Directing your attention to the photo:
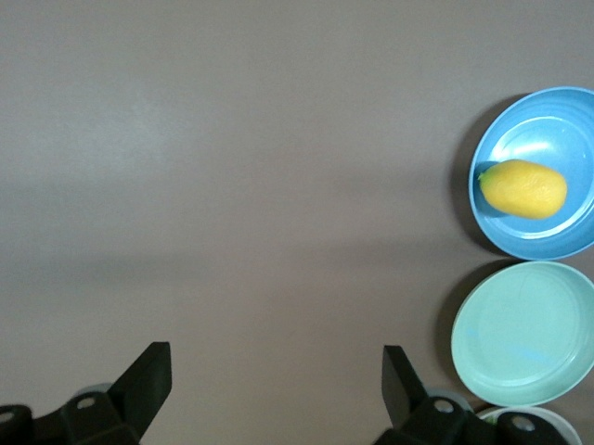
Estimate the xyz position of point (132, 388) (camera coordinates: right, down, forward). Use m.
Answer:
(-0.054, 0.053, 0.115)

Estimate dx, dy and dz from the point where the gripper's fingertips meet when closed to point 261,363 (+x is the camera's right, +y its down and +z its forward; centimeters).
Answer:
(-3.9, 11.4, 29.6)

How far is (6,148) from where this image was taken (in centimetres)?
39.5

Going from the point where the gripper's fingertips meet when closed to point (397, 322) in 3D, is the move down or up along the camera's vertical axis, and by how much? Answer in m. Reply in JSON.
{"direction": "down", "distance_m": 0.060}

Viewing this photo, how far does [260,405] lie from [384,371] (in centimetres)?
38.0

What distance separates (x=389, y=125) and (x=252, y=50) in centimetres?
17.3

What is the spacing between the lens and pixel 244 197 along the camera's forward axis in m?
0.42

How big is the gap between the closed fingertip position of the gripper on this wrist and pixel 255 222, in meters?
0.27

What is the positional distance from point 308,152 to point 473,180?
0.20 metres

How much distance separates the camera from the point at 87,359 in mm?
448

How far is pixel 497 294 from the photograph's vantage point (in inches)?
17.73

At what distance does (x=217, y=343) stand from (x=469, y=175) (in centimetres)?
37.1

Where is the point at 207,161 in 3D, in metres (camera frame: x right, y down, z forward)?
(-0.105, -0.074, 0.409)

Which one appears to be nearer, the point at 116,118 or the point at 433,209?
the point at 116,118

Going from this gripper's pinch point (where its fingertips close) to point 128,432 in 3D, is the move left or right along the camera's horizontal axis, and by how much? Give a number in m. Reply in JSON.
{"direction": "left", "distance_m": 0.030}

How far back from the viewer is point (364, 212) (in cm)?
43.0

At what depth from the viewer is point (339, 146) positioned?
1.358 ft

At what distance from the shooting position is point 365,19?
15.31 inches

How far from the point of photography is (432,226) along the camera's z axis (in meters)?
0.44

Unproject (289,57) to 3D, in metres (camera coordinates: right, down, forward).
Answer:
(-0.012, -0.185, 0.392)

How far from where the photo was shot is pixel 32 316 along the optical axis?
17.08 inches

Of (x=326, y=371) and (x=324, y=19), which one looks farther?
(x=326, y=371)

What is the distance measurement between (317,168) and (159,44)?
0.712 feet

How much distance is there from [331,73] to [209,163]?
17.0 centimetres

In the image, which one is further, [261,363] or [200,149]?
[261,363]
